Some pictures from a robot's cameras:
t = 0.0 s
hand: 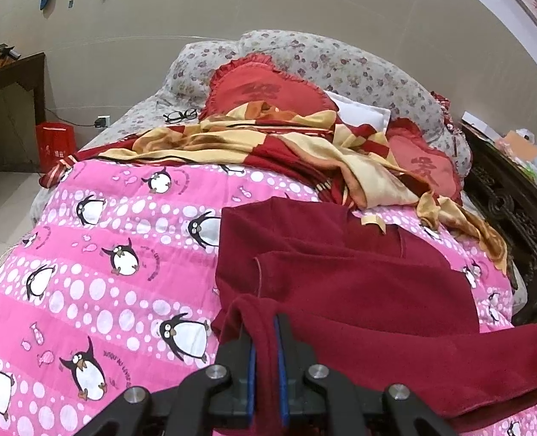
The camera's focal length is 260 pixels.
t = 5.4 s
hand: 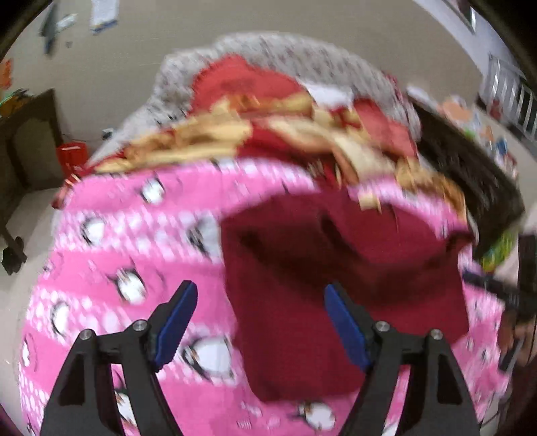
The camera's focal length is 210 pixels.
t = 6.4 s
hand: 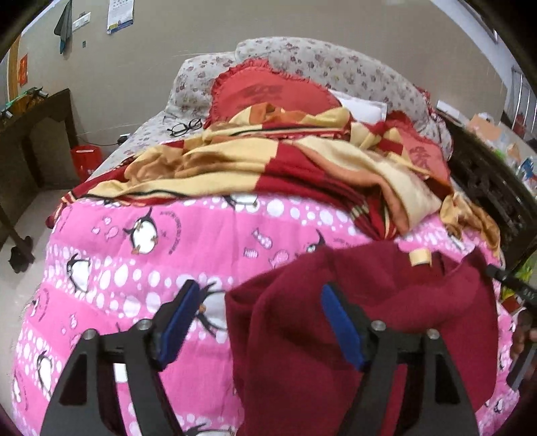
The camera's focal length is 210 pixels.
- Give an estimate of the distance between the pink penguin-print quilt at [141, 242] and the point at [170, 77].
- The direct distance between the pink penguin-print quilt at [141, 242] and the point at [170, 77] works out to 1065 mm.
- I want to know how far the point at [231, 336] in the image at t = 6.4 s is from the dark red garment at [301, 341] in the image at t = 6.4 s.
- A straight line from the point at [231, 336] in the image at t = 6.4 s to the dark red garment at [301, 341] in the image at t = 6.4 s would be 50 mm long.
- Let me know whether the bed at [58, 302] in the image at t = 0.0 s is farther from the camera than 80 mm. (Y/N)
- Y
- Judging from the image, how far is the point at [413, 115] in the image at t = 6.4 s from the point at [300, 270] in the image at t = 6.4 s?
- Measured in 3D, the distance from the point at [413, 115] in the image at t = 6.4 s to the point at [300, 270] in the image at t = 6.4 s is 947 mm.
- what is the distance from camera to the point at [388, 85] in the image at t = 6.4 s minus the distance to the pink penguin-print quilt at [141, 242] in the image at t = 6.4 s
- Along the depth axis, the point at [388, 85] in the image at t = 6.4 s lies beyond the pink penguin-print quilt at [141, 242] in the image at t = 6.4 s by 364 mm.
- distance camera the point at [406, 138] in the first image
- The camera sees the point at [406, 138] in the first image at a depth of 884 mm.
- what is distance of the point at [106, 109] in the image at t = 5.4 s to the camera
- Looking through the camera, the point at [106, 109] in the image at t = 5.4 s is about 840 mm away.
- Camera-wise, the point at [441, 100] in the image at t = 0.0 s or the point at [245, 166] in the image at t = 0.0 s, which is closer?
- Comparing the point at [441, 100] in the image at t = 0.0 s with the point at [245, 166] in the image at t = 0.0 s, the nearer to the camera is the point at [245, 166] in the image at t = 0.0 s.
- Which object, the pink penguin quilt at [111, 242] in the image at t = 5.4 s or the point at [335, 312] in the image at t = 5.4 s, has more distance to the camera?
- Of the pink penguin quilt at [111, 242] in the image at t = 5.4 s and the point at [335, 312] in the image at t = 5.4 s, the one sitting further away is the pink penguin quilt at [111, 242] in the image at t = 5.4 s.
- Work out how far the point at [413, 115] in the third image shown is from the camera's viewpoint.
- The point at [413, 115] in the third image shown is at a depth of 603 mm.
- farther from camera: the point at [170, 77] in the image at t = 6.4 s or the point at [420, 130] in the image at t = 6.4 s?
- Checking the point at [170, 77] in the image at t = 6.4 s against the point at [420, 130] in the image at t = 6.4 s, the farther from the camera turns out to be the point at [170, 77] in the image at t = 6.4 s.
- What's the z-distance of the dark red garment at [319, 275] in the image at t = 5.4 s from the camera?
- The dark red garment at [319, 275] in the image at t = 5.4 s appears at a camera distance of 213 mm.
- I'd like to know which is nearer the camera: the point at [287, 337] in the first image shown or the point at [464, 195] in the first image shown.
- For the point at [287, 337] in the first image shown versus the point at [464, 195] in the first image shown, closer to the camera is the point at [287, 337] in the first image shown.
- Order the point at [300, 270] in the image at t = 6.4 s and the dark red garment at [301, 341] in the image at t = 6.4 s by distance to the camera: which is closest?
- Looking at the point at [300, 270] in the image at t = 6.4 s and the dark red garment at [301, 341] in the image at t = 6.4 s, the camera sits closer to the dark red garment at [301, 341] in the image at t = 6.4 s.
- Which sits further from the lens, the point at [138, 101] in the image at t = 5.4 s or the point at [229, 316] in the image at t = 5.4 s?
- Seen from the camera, of the point at [229, 316] in the image at t = 5.4 s and the point at [138, 101] in the image at t = 5.4 s the further one is the point at [138, 101] in the image at t = 5.4 s.
